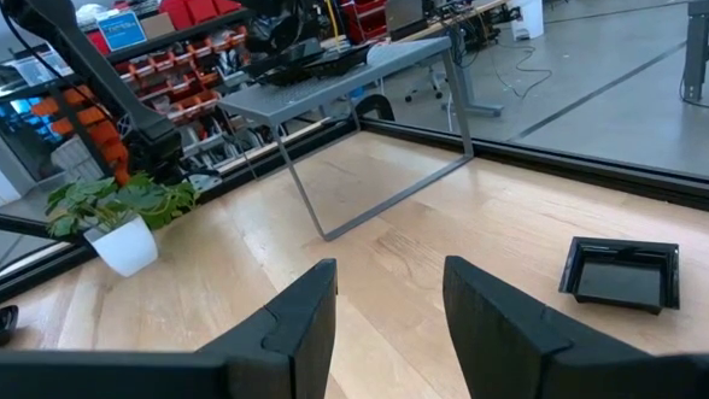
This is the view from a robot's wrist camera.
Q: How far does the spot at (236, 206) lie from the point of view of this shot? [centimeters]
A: Estimated at 62.4 cm.
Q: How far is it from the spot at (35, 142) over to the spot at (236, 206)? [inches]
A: Approximately 174.1 in.
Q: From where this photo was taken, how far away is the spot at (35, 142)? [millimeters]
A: It's about 3822 mm away.
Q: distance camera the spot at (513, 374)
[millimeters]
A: Maybe 68 mm.
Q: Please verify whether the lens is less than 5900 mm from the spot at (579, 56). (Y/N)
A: Y.
